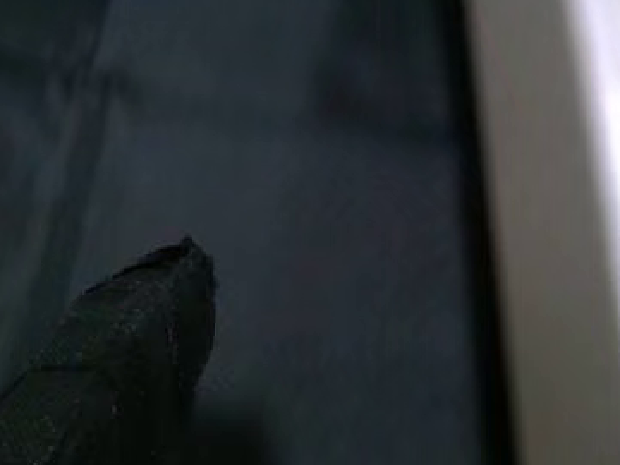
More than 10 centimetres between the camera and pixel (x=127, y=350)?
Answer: No.
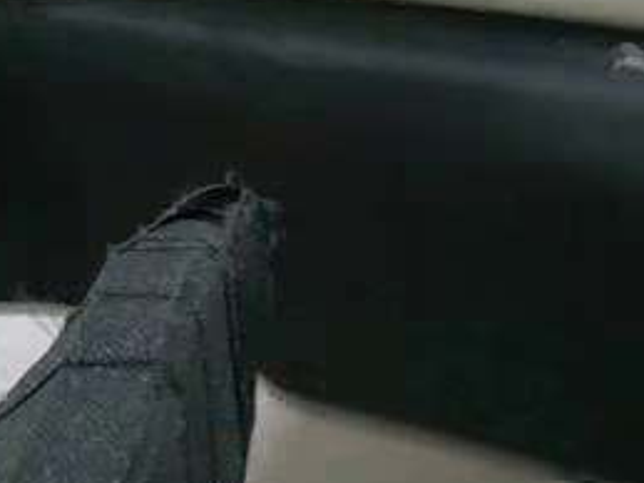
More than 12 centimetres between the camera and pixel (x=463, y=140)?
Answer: Yes.
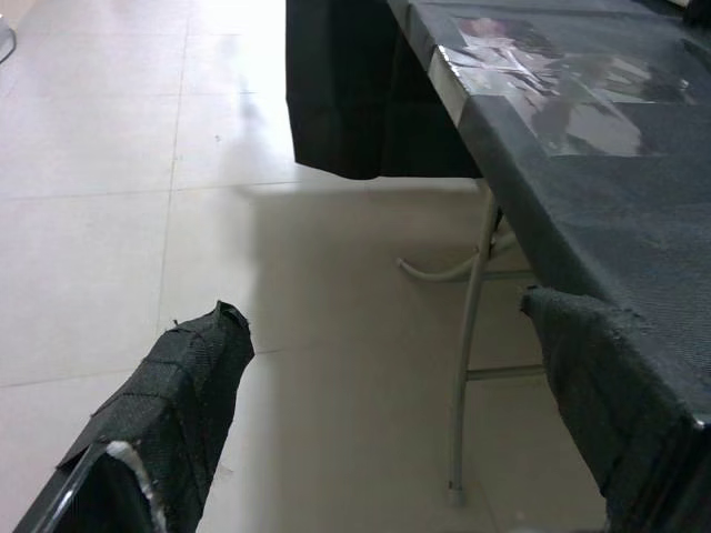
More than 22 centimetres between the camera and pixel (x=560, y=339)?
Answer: No.
